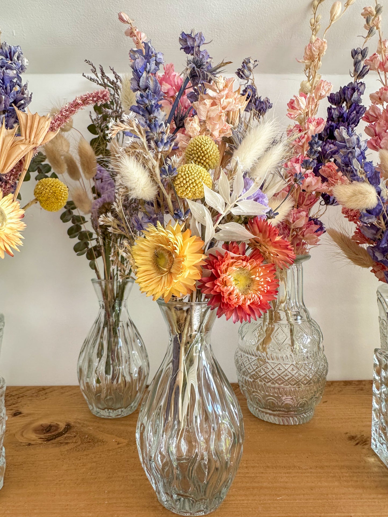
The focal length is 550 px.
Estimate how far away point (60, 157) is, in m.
0.49
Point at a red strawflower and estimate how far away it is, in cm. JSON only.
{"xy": [239, 283], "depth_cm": 34.0}
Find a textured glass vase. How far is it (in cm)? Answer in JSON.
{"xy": [283, 355], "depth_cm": 47.9}
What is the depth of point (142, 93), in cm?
33.9
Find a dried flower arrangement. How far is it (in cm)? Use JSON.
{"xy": [198, 182], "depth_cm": 33.5}
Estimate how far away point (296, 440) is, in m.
0.46
